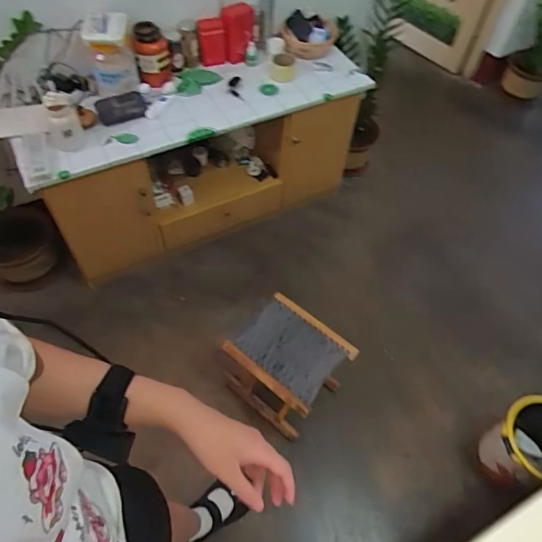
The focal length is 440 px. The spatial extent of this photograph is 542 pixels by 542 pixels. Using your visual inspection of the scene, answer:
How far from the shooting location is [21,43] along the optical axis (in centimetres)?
119.8

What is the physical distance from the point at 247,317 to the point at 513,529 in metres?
1.031

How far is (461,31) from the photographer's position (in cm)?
223.3

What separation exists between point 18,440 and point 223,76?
1.453 metres

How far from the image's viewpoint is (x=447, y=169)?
1880 millimetres

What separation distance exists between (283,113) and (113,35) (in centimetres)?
53.8

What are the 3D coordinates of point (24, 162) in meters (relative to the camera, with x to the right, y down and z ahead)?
(-0.665, -0.292, 1.192)

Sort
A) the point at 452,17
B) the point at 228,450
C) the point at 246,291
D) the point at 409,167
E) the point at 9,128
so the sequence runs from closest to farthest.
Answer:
the point at 228,450, the point at 9,128, the point at 246,291, the point at 409,167, the point at 452,17

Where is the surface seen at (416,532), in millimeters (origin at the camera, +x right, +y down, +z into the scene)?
(419, 754, 1275)

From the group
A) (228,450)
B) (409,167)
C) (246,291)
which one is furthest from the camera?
(409,167)

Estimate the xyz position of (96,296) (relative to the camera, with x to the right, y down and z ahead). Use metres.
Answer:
(-0.659, 0.097, 1.673)

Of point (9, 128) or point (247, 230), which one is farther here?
point (247, 230)

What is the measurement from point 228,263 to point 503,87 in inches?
70.50

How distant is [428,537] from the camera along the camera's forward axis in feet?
4.167

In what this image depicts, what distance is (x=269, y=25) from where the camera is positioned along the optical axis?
5.070 ft

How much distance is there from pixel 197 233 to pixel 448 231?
3.396 ft

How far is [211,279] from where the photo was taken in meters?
1.683

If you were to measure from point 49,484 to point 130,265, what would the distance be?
4.484 feet

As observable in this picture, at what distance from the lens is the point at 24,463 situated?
10.60 inches

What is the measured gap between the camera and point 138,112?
1349 millimetres

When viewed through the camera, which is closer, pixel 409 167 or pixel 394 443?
pixel 394 443

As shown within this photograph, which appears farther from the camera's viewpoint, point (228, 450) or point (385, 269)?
point (385, 269)

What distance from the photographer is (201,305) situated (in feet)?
5.421
